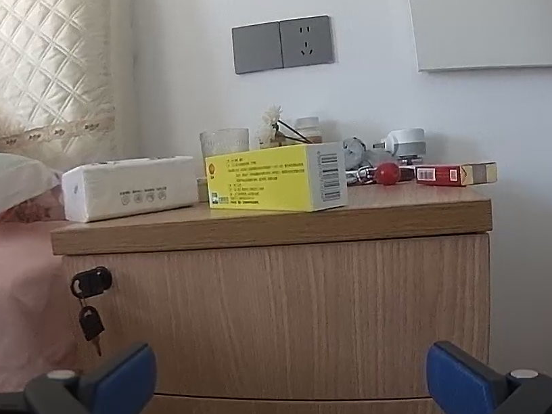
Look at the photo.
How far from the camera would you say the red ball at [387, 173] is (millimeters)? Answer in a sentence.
Measured from the camera, the red ball at [387, 173] is 605 mm away.
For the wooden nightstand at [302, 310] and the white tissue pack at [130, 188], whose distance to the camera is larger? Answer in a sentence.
Of the pair the wooden nightstand at [302, 310] and the white tissue pack at [130, 188], the one farther out is the white tissue pack.
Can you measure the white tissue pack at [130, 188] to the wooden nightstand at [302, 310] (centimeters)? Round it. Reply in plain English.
Straight-line distance, the white tissue pack at [130, 188] to the wooden nightstand at [302, 310]: 23 cm.
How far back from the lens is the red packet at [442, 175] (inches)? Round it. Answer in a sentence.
The camera sees the red packet at [442, 175] at a depth of 20 in.
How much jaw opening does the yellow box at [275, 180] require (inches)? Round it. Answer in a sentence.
A grasp on the yellow box at [275, 180] requires a jaw opening of about 2 in.
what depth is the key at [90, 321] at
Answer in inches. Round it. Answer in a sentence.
The key at [90, 321] has a depth from the camera of 17 in.
